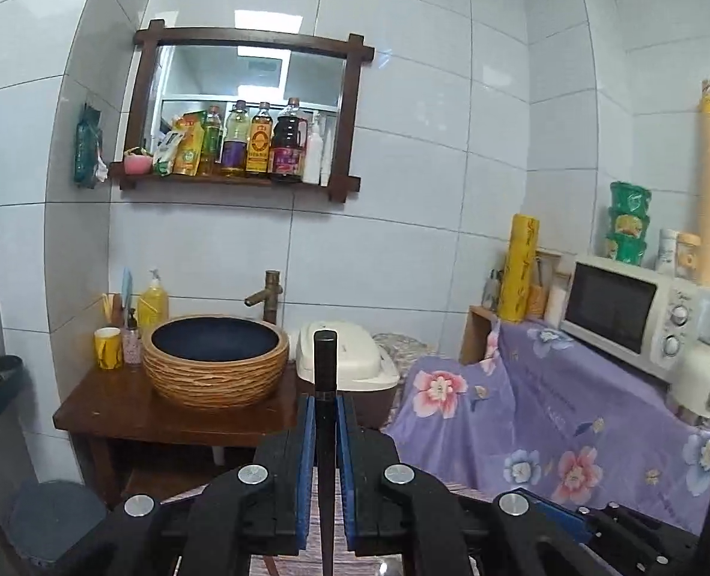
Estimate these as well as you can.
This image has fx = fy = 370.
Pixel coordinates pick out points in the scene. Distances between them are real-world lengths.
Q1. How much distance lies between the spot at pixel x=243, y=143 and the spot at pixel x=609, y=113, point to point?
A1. 1203 millimetres

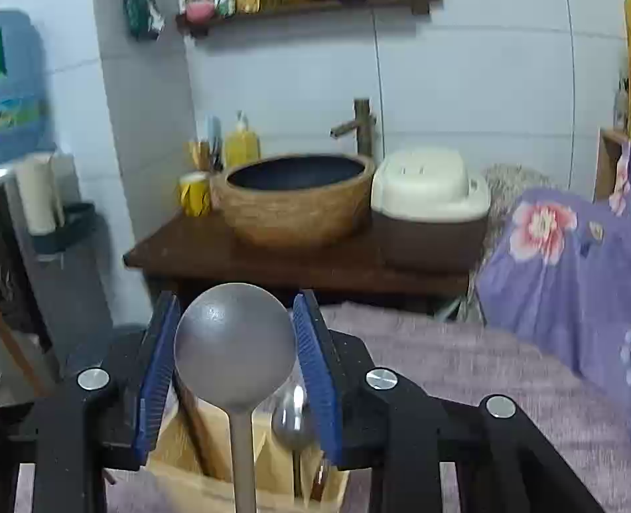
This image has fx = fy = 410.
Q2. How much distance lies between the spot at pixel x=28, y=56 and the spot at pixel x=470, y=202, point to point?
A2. 1051 millimetres

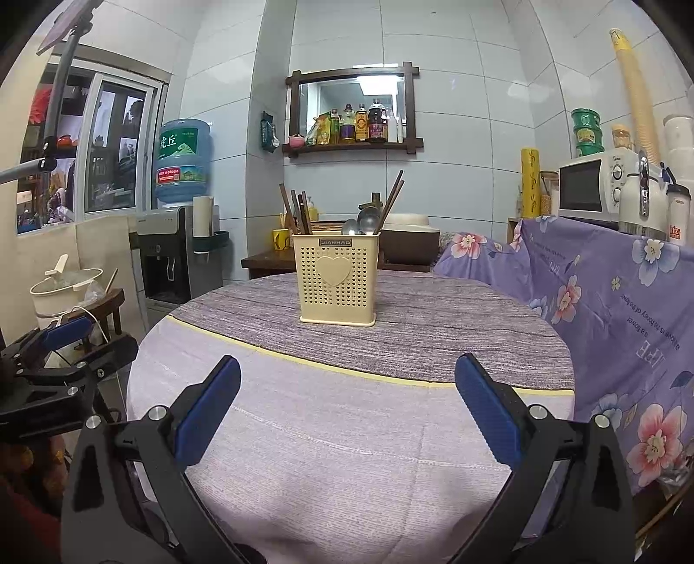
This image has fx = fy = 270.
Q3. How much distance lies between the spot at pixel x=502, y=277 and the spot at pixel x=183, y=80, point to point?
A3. 1910 millimetres

